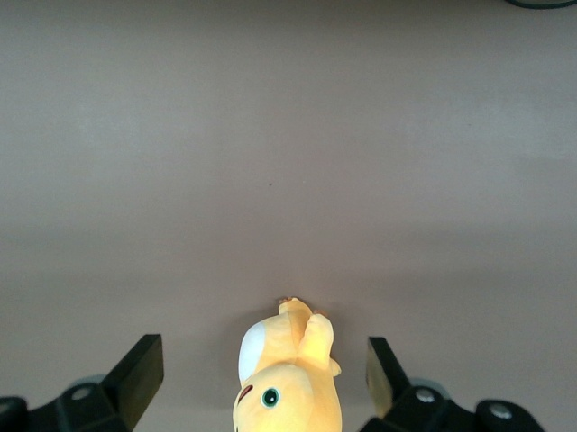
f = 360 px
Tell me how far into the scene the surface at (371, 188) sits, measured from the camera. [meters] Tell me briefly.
The surface at (371, 188) has a depth from the camera of 0.519 meters.
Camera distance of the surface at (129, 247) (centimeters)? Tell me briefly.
From the lens, the surface at (129, 247) is about 53.8 centimeters away.
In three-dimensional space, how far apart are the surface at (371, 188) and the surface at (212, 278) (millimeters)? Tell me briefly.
Taking depth into account, the surface at (371, 188) and the surface at (212, 278) are 273 millimeters apart.
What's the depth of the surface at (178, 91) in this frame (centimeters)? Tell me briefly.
Measured from the camera, the surface at (178, 91) is 50.5 centimeters away.
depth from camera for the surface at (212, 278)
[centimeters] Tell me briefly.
The distance from the camera to the surface at (212, 278) is 54.0 centimeters.
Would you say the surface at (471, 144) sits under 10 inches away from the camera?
No
